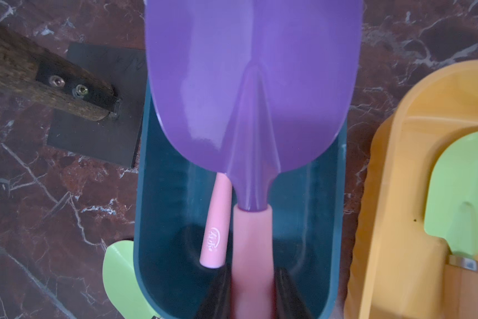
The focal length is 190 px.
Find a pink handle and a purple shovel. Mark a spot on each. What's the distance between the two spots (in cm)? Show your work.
Pink handle: at (253, 265), depth ≈ 7.6 cm
Purple shovel: at (253, 66), depth ≈ 7.3 cm
Gap across the image ≈ 7.4 cm
Depth gap = 7.6 - 7.3 = 0.3 cm
Straight-line distance = √(gap across the image² + depth gap²) = √(7.4² + 0.3²) = 7.4 cm
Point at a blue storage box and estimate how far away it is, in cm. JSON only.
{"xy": [175, 184], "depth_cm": 19.9}
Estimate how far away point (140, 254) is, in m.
0.161
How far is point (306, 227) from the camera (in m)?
0.193
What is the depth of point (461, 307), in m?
0.148
